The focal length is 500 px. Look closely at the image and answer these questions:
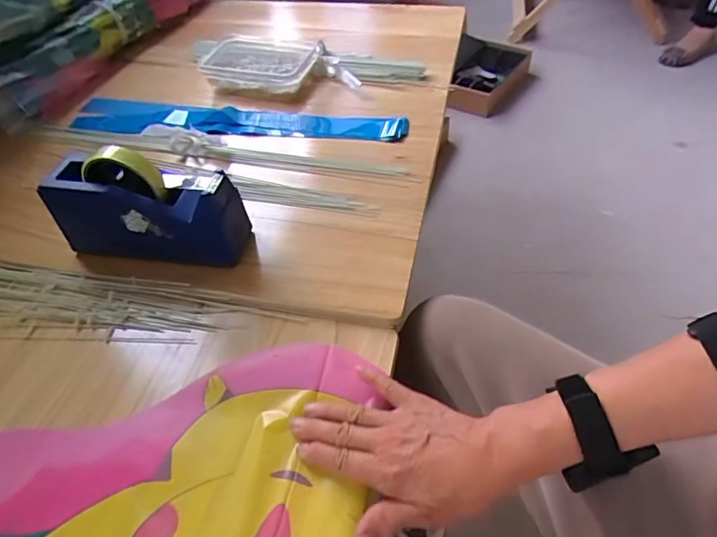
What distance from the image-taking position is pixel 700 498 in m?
0.35

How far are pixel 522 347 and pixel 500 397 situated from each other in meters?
0.06

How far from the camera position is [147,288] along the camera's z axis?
54.8cm

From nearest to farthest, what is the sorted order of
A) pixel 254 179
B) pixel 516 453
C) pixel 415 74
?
pixel 516 453 < pixel 254 179 < pixel 415 74

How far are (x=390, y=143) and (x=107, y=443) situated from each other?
1.631 ft

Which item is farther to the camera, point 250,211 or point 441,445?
point 250,211

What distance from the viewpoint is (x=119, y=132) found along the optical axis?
77.0 centimetres

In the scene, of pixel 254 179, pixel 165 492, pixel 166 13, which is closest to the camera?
pixel 165 492

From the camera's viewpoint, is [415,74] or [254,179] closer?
[254,179]

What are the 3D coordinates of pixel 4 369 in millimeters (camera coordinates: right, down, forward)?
(-360, 102, 510)

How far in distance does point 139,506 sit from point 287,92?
606 mm

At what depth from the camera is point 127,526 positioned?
0.40m

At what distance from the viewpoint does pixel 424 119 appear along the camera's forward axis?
2.419 ft

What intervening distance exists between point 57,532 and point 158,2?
0.99 metres

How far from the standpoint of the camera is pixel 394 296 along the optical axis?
524mm

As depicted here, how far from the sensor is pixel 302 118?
0.77m

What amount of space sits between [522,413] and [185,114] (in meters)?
0.66

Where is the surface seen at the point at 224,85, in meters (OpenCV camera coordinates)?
(-0.215, -0.295, 0.808)

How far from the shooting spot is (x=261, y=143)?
2.351 feet

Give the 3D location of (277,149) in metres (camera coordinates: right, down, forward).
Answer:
(-0.114, -0.166, 0.702)

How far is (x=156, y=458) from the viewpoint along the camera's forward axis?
0.44 m

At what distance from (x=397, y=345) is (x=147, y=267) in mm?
296

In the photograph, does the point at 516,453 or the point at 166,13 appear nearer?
the point at 516,453
